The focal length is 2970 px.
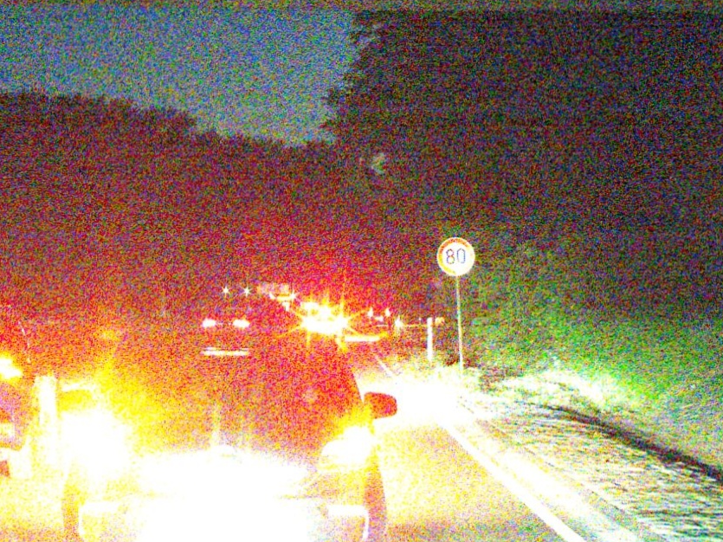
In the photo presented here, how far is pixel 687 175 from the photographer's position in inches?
2772

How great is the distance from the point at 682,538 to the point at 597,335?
132 ft

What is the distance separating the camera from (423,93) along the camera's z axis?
71.8m

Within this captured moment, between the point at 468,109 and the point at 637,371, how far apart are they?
19.0 metres

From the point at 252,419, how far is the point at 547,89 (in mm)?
58934

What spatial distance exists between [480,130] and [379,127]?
177 inches

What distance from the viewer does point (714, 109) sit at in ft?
243

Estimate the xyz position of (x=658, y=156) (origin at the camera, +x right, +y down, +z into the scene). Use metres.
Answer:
(7.44, -2.85, 74.50)

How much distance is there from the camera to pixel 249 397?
46.0 ft

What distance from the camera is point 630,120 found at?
257 ft

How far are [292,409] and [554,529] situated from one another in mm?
7918

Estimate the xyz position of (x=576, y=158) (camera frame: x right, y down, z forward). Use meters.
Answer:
(5.17, -2.72, 71.83)

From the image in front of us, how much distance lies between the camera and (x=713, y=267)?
54495 millimetres

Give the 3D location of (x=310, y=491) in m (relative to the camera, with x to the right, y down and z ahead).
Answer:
(-0.24, 1.01, 13.72)

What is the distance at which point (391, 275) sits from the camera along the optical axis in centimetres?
5854

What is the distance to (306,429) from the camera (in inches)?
538

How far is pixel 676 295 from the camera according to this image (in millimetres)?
53047
